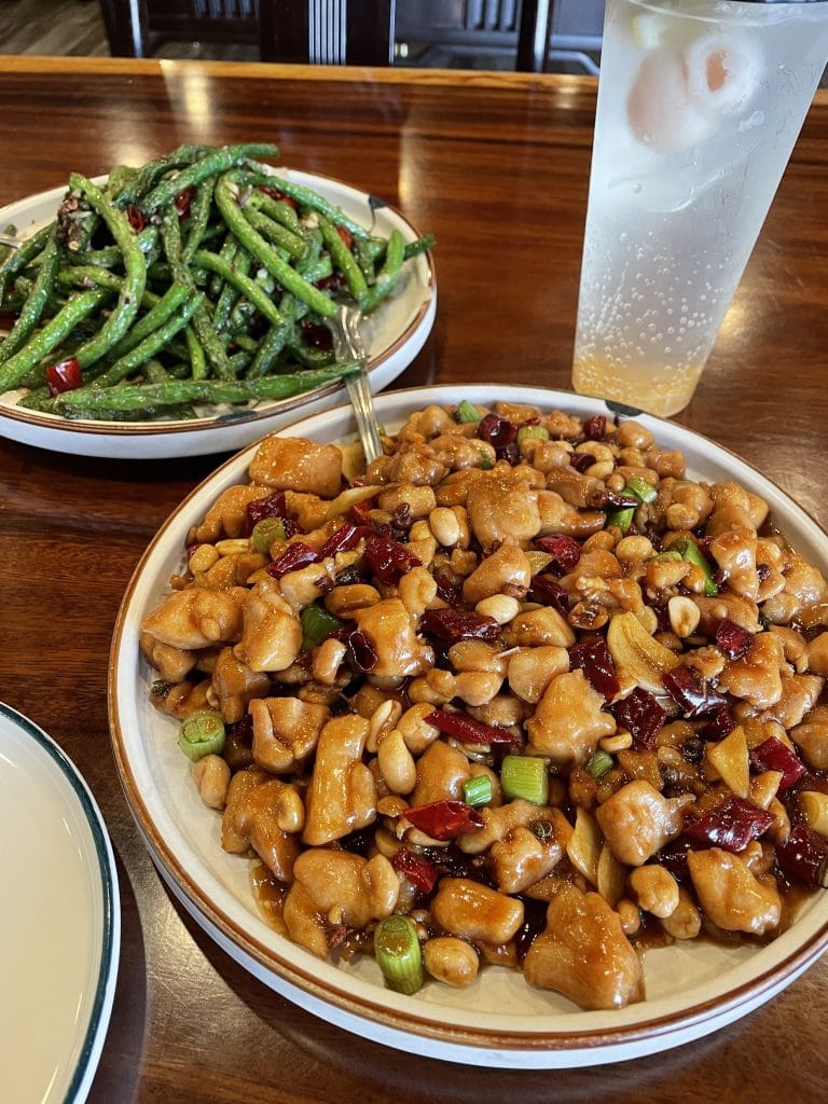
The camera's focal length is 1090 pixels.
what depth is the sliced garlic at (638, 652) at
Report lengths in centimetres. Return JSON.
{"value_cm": 33.0}

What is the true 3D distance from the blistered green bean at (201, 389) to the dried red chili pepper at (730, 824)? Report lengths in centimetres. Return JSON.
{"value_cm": 27.9}

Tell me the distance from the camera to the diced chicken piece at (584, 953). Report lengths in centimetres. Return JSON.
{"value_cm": 27.9}

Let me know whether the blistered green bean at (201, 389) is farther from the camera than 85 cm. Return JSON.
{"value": false}

